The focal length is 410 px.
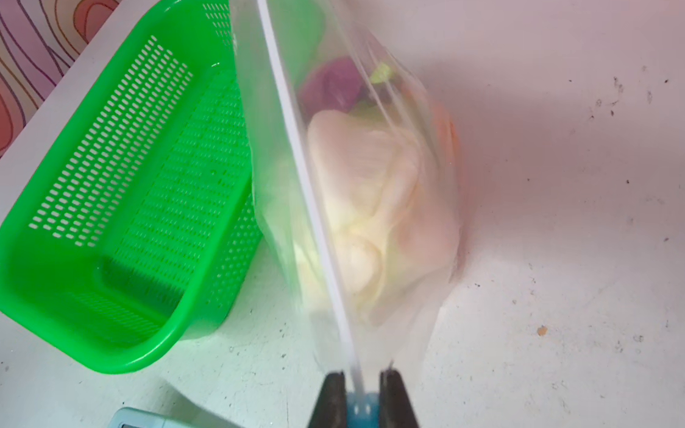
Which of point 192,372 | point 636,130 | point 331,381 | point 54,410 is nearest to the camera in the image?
point 331,381

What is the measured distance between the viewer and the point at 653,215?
1.032ft

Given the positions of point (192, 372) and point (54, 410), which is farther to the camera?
point (54, 410)

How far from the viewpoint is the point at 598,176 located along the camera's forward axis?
0.34m

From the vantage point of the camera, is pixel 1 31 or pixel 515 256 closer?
pixel 515 256

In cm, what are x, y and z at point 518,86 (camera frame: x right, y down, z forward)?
(17.9, -12.2, 39.6)

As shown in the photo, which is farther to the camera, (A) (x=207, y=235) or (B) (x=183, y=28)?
(B) (x=183, y=28)

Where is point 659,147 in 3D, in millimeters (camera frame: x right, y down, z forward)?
(269, -53, 329)

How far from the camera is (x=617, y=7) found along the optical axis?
387 millimetres

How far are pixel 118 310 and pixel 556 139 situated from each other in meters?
0.45

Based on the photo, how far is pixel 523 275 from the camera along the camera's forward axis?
1.100 feet

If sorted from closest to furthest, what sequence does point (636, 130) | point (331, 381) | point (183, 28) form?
point (331, 381)
point (636, 130)
point (183, 28)

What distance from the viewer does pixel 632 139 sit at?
13.34 inches

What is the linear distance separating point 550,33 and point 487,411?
13.60 inches

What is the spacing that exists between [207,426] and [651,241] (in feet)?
1.29

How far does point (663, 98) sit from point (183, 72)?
541 millimetres

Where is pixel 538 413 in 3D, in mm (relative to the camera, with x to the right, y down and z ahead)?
(139, 130, 302)

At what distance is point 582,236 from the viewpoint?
1.080ft

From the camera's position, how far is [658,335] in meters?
0.29

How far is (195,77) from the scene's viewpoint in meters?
0.55

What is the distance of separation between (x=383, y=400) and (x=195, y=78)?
54.8 cm

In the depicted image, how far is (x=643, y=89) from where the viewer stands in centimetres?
35.0

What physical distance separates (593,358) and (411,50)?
13.23 inches
